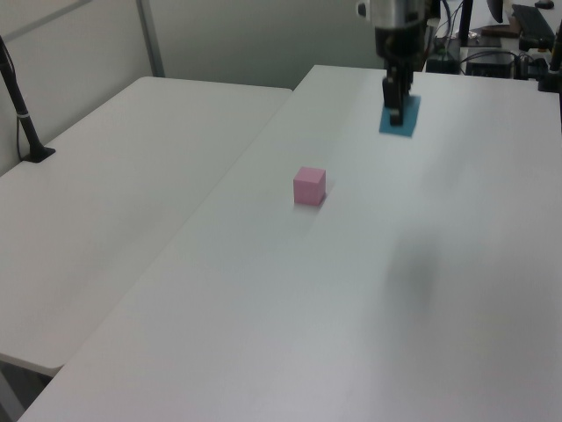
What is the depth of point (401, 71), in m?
0.916
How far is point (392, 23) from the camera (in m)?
0.859
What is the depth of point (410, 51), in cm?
89.0
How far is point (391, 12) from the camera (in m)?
0.850
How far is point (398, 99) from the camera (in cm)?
91.0
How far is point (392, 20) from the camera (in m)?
0.856
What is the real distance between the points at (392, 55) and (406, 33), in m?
0.041
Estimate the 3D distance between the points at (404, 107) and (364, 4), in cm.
20.4
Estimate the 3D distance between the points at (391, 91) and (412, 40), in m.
0.087
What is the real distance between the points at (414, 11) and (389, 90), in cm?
12.9
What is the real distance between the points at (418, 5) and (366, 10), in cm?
9.5
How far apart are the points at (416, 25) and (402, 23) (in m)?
0.052
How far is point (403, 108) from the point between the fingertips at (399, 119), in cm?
2.8
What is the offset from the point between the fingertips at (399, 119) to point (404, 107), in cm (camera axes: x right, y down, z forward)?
1.1, -2.4, 1.3
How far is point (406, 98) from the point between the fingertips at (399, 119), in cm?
4.1
